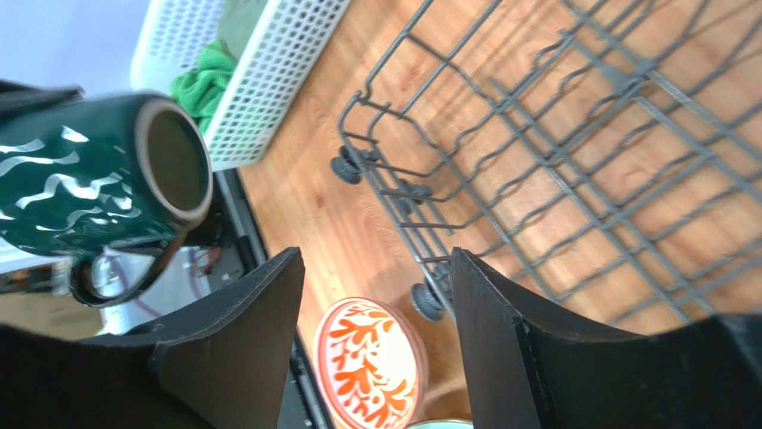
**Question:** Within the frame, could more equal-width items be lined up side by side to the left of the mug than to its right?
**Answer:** No

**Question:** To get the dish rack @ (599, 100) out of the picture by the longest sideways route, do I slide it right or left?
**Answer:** Left

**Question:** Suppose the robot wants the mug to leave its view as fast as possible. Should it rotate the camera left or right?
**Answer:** Right

